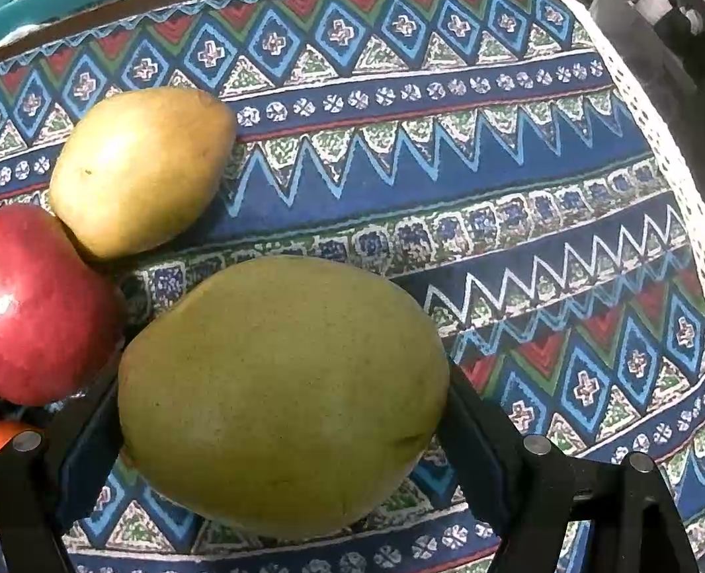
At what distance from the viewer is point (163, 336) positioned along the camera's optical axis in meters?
0.088

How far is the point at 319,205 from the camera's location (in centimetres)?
17.9

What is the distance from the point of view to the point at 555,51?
19.7 cm

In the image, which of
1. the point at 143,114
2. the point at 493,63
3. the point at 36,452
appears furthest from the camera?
the point at 493,63

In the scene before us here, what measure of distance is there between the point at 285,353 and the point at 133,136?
0.090 m

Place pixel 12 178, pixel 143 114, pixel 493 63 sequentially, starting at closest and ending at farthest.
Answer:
pixel 143 114
pixel 12 178
pixel 493 63

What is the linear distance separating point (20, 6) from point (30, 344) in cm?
37.1

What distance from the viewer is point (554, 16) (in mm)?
198

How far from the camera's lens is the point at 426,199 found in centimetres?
18.4

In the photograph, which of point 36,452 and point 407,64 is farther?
point 407,64

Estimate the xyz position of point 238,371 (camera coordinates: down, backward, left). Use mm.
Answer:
(18, -80, 23)

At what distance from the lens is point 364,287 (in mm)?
98

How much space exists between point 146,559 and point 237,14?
0.888 ft

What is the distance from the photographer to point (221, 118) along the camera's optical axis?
0.140 m

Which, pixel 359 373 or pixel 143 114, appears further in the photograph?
pixel 143 114

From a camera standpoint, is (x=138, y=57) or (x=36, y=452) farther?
(x=138, y=57)

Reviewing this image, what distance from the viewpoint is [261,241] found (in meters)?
0.173

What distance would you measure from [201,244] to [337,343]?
109 millimetres

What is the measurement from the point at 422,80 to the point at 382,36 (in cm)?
3.4

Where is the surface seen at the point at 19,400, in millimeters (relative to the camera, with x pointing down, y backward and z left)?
(44, -105, 114)

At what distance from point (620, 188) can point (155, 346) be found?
22.2cm

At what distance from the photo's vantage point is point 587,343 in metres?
0.168

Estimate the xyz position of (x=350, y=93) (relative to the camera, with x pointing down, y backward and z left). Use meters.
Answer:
(-0.097, -0.191, -0.002)
